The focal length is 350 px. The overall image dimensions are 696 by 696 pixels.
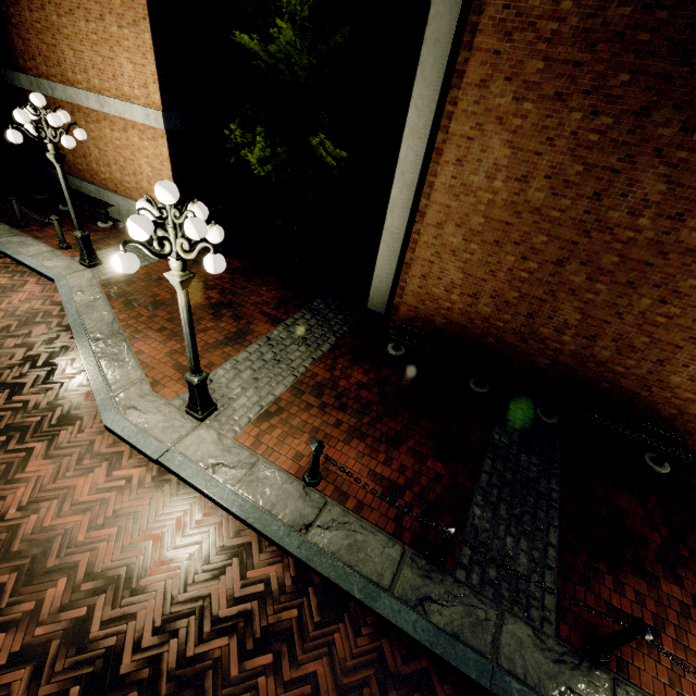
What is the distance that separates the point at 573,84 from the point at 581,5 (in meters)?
0.87

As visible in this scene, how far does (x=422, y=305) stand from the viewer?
8070 mm

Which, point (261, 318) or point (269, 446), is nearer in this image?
point (269, 446)

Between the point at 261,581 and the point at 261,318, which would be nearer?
the point at 261,581

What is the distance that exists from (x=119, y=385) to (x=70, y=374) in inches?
42.3

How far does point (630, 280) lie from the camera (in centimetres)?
596

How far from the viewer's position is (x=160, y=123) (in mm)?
8891

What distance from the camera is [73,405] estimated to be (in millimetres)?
5891

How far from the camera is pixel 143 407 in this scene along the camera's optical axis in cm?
589

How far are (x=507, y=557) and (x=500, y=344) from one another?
425cm

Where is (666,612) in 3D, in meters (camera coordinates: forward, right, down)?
(4.61, 4.21, 3.50)

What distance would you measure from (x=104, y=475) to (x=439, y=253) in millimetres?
7028

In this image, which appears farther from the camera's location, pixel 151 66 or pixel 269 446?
pixel 151 66

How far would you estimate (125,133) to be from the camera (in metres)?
9.77

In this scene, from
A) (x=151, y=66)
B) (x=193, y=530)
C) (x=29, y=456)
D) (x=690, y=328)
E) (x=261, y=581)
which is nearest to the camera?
(x=261, y=581)

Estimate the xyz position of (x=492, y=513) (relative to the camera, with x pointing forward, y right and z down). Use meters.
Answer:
(5.31, 2.20, 2.53)

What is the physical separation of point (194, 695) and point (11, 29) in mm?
16238

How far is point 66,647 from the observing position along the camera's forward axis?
3.59m

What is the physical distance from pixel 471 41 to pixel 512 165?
2006 mm

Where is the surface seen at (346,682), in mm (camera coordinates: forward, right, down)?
(3699, -17, 3555)

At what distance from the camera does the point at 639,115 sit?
4.97 meters

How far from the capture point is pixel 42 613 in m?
3.77

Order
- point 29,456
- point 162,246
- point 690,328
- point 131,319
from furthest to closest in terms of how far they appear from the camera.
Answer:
point 131,319 → point 690,328 → point 29,456 → point 162,246
